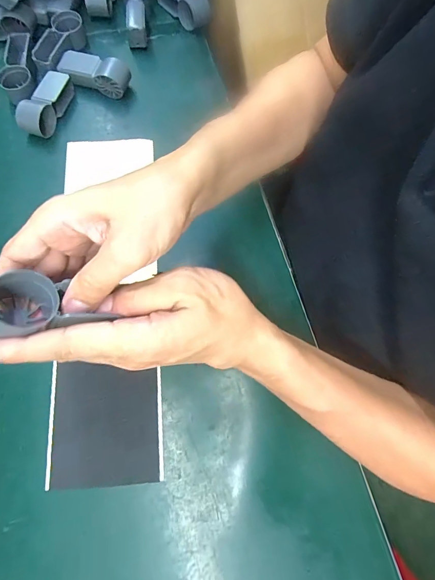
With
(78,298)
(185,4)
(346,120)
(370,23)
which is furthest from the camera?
(185,4)

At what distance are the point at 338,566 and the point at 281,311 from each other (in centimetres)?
23.1

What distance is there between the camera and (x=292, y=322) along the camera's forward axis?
38.2 cm

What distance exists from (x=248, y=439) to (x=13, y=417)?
8.89 inches

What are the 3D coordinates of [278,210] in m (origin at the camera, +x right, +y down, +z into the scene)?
(0.070, -0.096, 0.387)

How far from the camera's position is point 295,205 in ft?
1.200

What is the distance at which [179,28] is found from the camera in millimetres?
445

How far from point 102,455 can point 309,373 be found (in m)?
0.212

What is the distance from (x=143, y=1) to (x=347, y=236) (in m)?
0.432

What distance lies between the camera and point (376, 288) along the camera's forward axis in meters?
0.320

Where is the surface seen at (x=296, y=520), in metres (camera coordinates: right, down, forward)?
(0.072, 0.209, 0.356)

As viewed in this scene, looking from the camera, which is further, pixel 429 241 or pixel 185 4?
pixel 185 4

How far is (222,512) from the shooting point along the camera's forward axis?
0.345 meters

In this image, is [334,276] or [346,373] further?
[334,276]

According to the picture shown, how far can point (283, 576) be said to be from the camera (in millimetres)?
347

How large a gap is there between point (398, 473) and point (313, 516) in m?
0.102

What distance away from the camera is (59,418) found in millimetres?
328

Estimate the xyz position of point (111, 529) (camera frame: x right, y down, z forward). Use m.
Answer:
(-0.096, 0.207, 0.327)

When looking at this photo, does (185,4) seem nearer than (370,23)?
No

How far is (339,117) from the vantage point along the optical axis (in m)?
0.283

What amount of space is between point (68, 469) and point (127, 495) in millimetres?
58

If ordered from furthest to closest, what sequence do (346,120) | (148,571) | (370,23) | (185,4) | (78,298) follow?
(185,4), (148,571), (346,120), (370,23), (78,298)

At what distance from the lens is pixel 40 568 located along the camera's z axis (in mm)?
321
